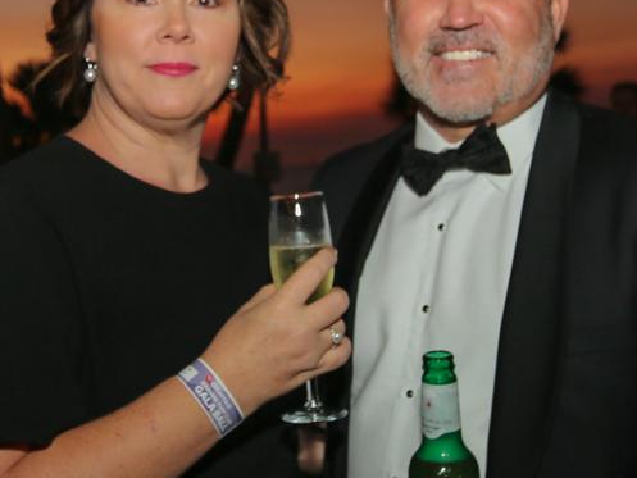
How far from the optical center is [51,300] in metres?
2.15

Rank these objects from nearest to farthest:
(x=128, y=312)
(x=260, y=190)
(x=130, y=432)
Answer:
(x=130, y=432) < (x=128, y=312) < (x=260, y=190)

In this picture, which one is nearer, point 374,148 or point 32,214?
point 32,214

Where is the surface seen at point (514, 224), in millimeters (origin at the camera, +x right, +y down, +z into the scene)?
(507, -37, 2616)

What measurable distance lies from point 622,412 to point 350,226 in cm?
101

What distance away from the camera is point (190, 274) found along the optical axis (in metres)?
2.45

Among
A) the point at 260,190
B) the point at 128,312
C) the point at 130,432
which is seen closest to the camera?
the point at 130,432

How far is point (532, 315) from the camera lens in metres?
2.28

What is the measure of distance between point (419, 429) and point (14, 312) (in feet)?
3.36

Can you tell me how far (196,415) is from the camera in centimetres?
197

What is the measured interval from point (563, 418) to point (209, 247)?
3.06 ft

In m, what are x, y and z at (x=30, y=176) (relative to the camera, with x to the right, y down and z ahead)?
(-0.64, -0.14, 2.27)

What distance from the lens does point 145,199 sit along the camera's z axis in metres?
2.46

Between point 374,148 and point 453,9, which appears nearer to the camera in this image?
point 453,9

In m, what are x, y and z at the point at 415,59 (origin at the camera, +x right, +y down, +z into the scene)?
(0.26, -0.48, 2.68)

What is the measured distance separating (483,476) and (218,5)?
4.30 ft

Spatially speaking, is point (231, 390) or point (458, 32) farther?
point (458, 32)

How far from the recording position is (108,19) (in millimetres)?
2442

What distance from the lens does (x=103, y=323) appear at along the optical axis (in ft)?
7.49

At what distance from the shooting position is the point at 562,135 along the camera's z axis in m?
2.48

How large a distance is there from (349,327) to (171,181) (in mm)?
631

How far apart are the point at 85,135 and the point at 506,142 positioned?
110cm

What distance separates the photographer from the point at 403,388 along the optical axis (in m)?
2.58
